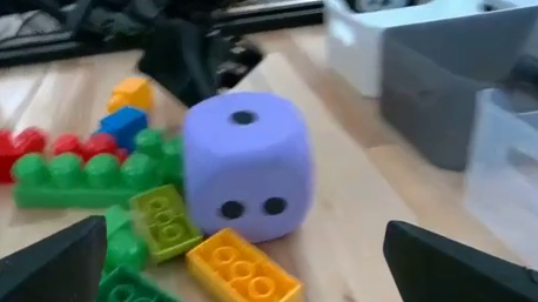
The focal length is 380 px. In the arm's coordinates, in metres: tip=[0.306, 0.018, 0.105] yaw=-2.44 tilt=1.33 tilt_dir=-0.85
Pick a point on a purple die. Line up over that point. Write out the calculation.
Purple die: pixel (246, 167)
Going straight down, the gripper lands: below the image
Error right in the image ≈ 0.004 m
Error up in the image ≈ 0.113 m
Image right, in the arm's axes = (cos(yaw), sin(yaw)) = (cos(-2.44), sin(-2.44)) = (-0.764, -0.645)
Image up, in the arm's axes = (-sin(yaw), cos(yaw)) = (0.645, -0.764)
Move = error right · image right + error up · image up = 0.004 · (-0.764, -0.645) + 0.113 · (0.645, -0.764) = (0.070, -0.089) m
Target = tip + move = (0.306, 0.018) + (0.070, -0.089) = (0.376, -0.071) m
Distance to move = √(0.070² + (-0.089)²) = 0.113 m
Lined up to begin with (within 0.02 m)? 0.113 ≥ 0.02, so no
